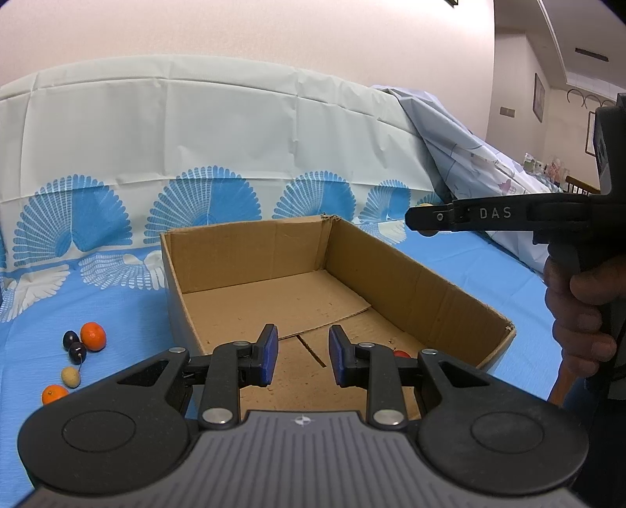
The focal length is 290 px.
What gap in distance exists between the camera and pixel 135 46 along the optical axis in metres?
0.482

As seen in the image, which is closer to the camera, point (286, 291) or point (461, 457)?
point (461, 457)

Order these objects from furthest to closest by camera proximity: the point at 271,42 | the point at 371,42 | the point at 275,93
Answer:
1. the point at 371,42
2. the point at 271,42
3. the point at 275,93

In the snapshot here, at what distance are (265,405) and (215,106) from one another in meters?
0.577

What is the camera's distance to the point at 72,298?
1.212 ft

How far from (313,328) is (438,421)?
332 millimetres

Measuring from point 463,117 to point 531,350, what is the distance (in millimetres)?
1512

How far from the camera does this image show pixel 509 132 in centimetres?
225.0

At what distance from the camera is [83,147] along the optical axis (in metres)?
0.405

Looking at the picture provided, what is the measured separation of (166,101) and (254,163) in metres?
0.248

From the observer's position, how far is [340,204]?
2.649 feet

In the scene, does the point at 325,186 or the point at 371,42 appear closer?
the point at 325,186

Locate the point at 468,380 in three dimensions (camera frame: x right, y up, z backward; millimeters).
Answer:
(50, -36, -73)

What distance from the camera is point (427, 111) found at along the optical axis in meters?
0.867

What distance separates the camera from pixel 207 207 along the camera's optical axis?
59.5 cm

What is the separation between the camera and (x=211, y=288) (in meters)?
0.428

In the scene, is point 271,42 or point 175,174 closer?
point 175,174

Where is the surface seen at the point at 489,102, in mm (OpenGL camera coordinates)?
(1311, 1133, -1536)

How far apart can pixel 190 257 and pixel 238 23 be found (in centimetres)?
69.7

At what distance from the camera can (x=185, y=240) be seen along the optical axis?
36.9 centimetres

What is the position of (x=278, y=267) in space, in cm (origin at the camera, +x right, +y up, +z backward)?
(-4.3, -1.0, -47.4)

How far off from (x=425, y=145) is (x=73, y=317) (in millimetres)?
1160

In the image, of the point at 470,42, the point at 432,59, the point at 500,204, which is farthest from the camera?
the point at 470,42
